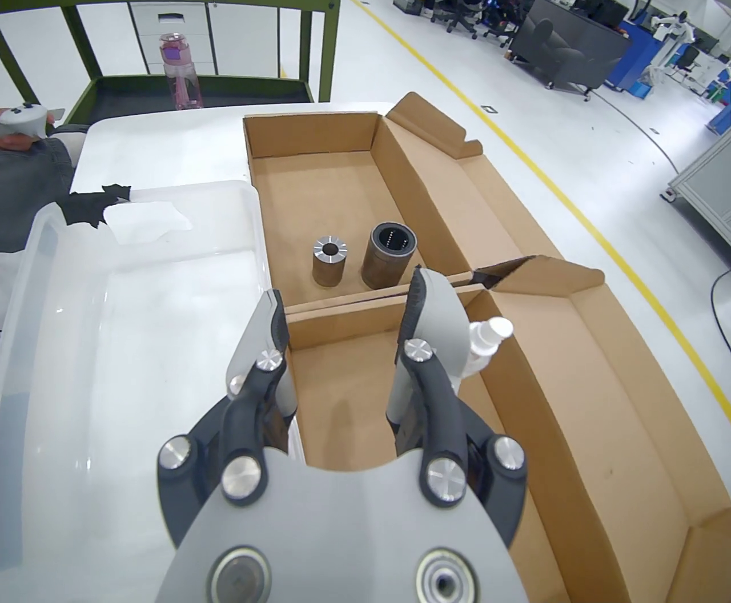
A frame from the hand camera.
**Less than 20 centimeters from the camera: is that where the point at x=602, y=330 is? Write 1 for yes and 0 for no.**
0

**Less than 40 centimeters from the camera: is that where the point at x=294, y=320 is? Write 1 for yes and 0 for no.**
1

**Less than 93 centimeters from the camera: is that where the point at x=145, y=15 is? Write 1 for yes and 0 for no.**
0

**Less than 67 centimeters from the camera: is that where the point at x=295, y=205 is? Write 1 for yes and 0 for no.**
1

**Less than 490 centimeters from the camera: is that where the point at x=319, y=44 is? Write 1 for yes and 0 for no.**
1

**Less than 20 centimeters from the camera: is that where the point at x=314, y=296 is? Write 1 for yes and 0 for no.**
0

**What depth does the camera see the point at x=113, y=203 at, in centimetres?**
25.0

**Any idea how far the point at x=295, y=205 is from the point at x=294, y=320, in centimetres?**
21.9

